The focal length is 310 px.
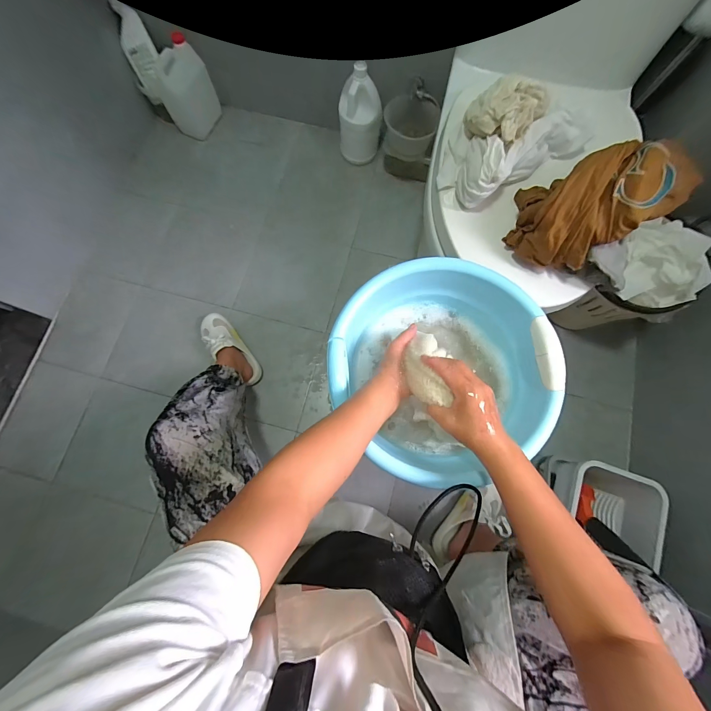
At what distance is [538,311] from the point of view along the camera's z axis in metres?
0.49

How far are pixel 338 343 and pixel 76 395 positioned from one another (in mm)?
893

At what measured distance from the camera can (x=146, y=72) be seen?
1009mm

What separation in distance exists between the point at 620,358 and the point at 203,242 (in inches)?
53.59

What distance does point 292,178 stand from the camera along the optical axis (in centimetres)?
113.6

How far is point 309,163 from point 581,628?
1.31 m

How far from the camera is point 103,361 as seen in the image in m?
0.94

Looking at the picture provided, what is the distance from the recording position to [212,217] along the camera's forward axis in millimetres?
1095

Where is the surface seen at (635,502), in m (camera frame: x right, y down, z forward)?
(0.633, 0.332, 0.711)

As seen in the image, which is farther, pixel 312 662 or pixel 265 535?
pixel 265 535

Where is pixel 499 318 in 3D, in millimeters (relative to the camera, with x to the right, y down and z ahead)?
(248, -64, 541)

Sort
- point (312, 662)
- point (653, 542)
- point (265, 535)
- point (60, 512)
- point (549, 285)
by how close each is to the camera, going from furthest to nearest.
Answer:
point (60, 512) > point (653, 542) > point (549, 285) > point (265, 535) > point (312, 662)

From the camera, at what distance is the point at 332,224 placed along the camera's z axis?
1.09m

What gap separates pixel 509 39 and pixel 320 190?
25.52 inches

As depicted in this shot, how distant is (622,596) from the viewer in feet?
0.96

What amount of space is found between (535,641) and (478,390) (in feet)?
1.02

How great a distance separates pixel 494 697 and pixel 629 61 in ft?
3.33

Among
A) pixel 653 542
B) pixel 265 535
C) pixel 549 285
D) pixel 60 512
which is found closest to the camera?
pixel 265 535

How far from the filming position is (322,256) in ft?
3.51

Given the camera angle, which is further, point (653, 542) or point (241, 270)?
point (241, 270)

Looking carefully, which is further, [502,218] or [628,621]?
[502,218]

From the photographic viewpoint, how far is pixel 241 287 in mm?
1044

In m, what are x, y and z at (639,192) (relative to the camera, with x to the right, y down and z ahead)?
(0.373, -0.214, 0.412)
